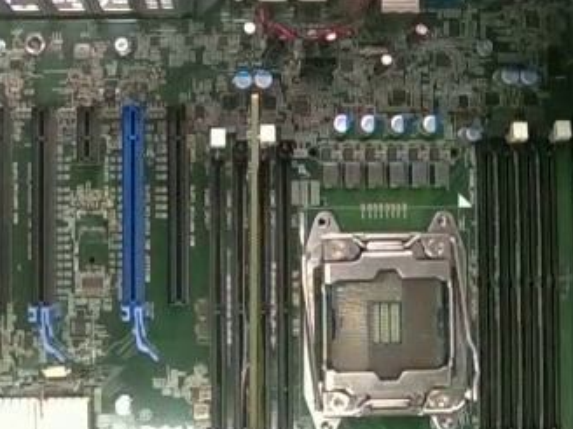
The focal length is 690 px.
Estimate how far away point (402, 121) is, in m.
0.317
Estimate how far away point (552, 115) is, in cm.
32.4
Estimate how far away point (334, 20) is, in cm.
32.2
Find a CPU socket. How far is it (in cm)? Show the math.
Position in the image: (388, 333)
Opposite edges: (388, 235), (391, 414)
Size in the image = sqrt((391 - 388)**2 + (414 - 235)**2) = 179 px
True size ~ 8.2 cm
Depth = focal length * true size / size in the image = 690 * 8.2 / 179 = 31.6 cm
